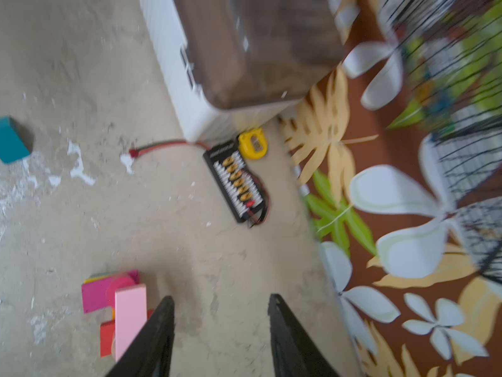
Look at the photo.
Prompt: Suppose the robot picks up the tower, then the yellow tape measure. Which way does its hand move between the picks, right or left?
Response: right

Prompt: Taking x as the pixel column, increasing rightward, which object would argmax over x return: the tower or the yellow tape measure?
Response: the yellow tape measure

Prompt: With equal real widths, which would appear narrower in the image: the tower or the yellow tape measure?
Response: the yellow tape measure

